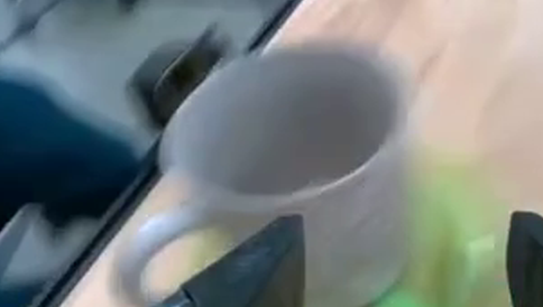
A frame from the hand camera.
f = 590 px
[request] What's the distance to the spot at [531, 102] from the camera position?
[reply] 35.7 centimetres.
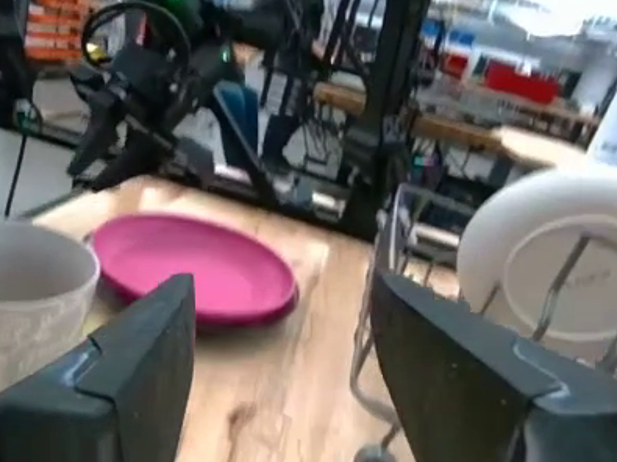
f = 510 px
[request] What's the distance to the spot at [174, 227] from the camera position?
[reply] 55.5 centimetres.
